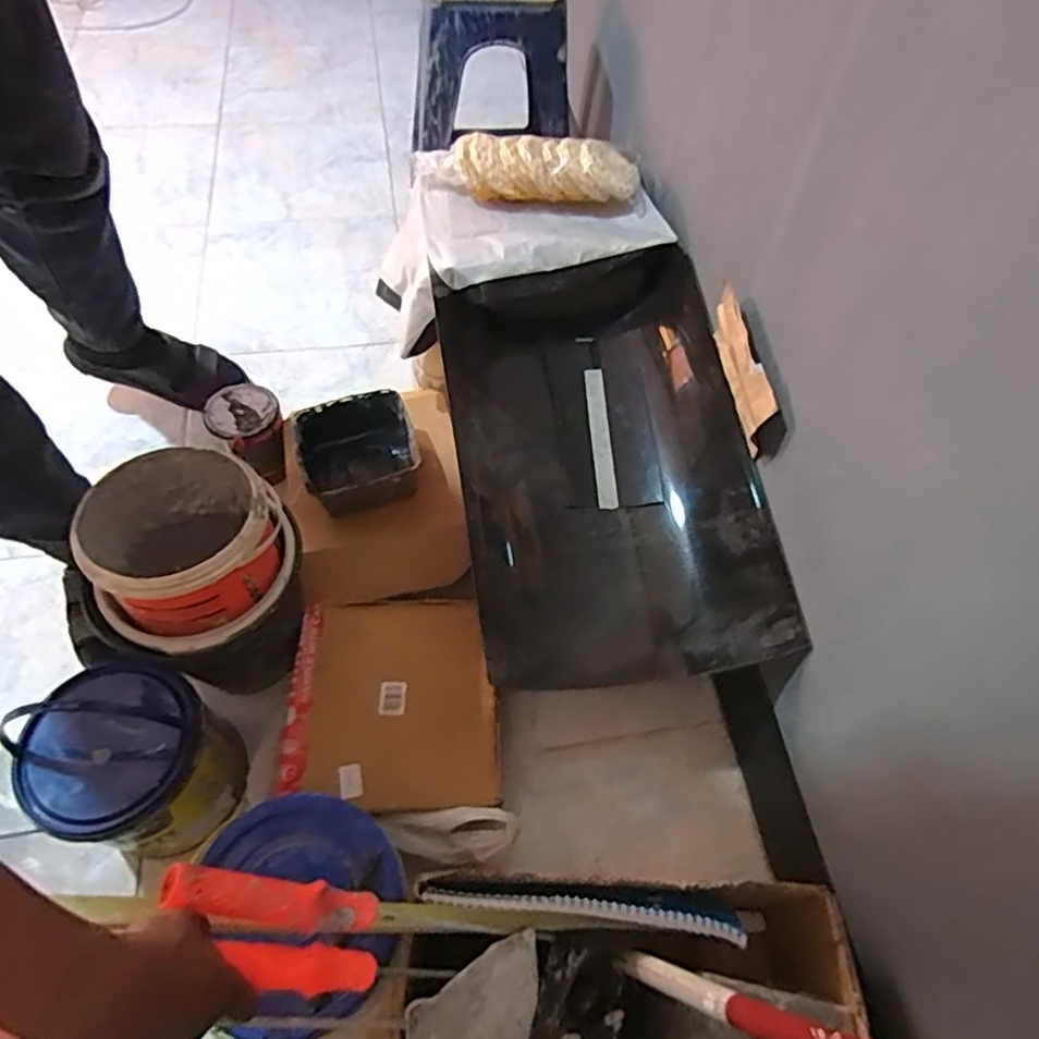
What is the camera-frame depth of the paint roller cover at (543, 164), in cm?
101.1
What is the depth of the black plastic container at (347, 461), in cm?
101.0
